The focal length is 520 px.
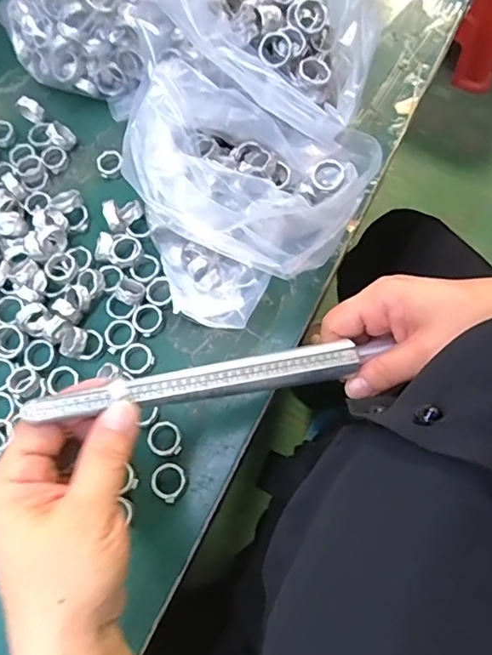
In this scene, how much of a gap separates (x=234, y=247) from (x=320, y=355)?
0.263 feet

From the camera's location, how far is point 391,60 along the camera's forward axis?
411 millimetres

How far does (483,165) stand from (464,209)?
14.0 cm

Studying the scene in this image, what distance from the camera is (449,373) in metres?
0.24

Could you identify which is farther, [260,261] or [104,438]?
[260,261]

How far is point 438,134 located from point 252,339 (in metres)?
1.09

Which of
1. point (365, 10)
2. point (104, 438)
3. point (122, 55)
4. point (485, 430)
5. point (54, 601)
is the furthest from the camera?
point (122, 55)

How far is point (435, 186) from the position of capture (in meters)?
1.18

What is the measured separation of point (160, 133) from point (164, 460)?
197 mm

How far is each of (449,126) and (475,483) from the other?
49.24 inches

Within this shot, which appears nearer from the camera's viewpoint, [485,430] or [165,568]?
[485,430]

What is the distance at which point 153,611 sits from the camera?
0.999 ft

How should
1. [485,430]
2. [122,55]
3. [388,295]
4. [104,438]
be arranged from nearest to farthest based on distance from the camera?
1. [485,430]
2. [104,438]
3. [388,295]
4. [122,55]

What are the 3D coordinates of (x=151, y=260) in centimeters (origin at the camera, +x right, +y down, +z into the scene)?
(-6.6, -4.7, 36.9)

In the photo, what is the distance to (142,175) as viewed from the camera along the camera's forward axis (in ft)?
1.01

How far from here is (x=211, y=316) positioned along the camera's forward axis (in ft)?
1.12

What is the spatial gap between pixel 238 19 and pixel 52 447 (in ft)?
0.93

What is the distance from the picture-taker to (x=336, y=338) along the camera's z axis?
317mm

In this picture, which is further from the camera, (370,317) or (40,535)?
(370,317)

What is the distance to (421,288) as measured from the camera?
30.2 cm

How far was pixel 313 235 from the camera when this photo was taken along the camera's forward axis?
0.31 metres

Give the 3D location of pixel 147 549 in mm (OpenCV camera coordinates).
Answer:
(-59, 134, 314)

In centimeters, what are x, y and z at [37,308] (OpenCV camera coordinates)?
(-14.0, -1.3, 35.0)
